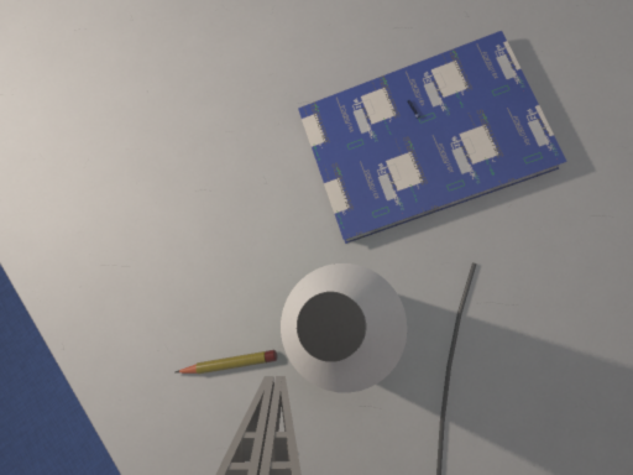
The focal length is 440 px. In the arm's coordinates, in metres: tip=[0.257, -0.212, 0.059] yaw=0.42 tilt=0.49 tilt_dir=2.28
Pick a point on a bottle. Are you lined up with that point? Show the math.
Bottle: at (344, 328)
Where the gripper would land: (320, 360)
Gap right in the picture ≈ 0.015 m
Gap up in the picture ≈ 0.015 m
Picture right, in the arm's axes = (cos(yaw), sin(yaw)) = (cos(0.42), sin(0.42)) = (0.913, 0.408)
Picture up, in the arm's axes = (-sin(yaw), cos(yaw)) = (-0.408, 0.913)
Move = gap right * picture right + gap up * picture up = 0.015 * (0.913, 0.408) + 0.015 * (-0.408, 0.913) = (0.008, 0.020) m
Target = tip + move = (0.257, -0.212) + (0.008, 0.020) = (0.265, -0.192) m
Length of the move = sqrt(0.008^2 + 0.020^2) = 0.022 m
Lined up (within 0.02 m)? 0.022 >= 0.02, so no
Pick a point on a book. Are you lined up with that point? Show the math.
Book: at (437, 150)
Where the gripper would land: (320, 360)
Gap right in the picture ≈ 0.080 m
Gap up in the picture ≈ 0.156 m
Picture right, in the arm's axes = (cos(yaw), sin(yaw)) = (cos(0.42), sin(0.42)) = (0.913, 0.408)
Picture up, in the arm's axes = (-sin(yaw), cos(yaw)) = (-0.408, 0.913)
Move = gap right * picture right + gap up * picture up = 0.080 * (0.913, 0.408) + 0.156 * (-0.408, 0.913) = (0.009, 0.175) m
Target = tip + move = (0.257, -0.212) + (0.009, 0.175) = (0.266, -0.037) m
Length of the move = sqrt(0.009^2 + 0.175^2) = 0.175 m
Lined up (within 0.02 m)? 0.175 >= 0.02, so no
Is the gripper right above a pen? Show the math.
Pen: at (230, 363)
Where the gripper would land: (320, 360)
Gap right in the picture ≈ -0.096 m
Gap up in the picture ≈ -0.012 m
Picture right, in the arm's axes = (cos(yaw), sin(yaw)) = (cos(0.42), sin(0.42)) = (0.913, 0.408)
Picture up, in the arm's axes = (-sin(yaw), cos(yaw)) = (-0.408, 0.913)
Move = gap right * picture right + gap up * picture up = -0.096 * (0.913, 0.408) + (-0.012) * (-0.408, 0.913) = (-0.083, -0.050) m
Target = tip + move = (0.257, -0.212) + (-0.083, -0.050) = (0.174, -0.262) m
Length of the move = sqrt((-0.083)^2 + (-0.050)^2) = 0.097 m
Lined up (within 0.02 m)? 0.097 >= 0.02, so no
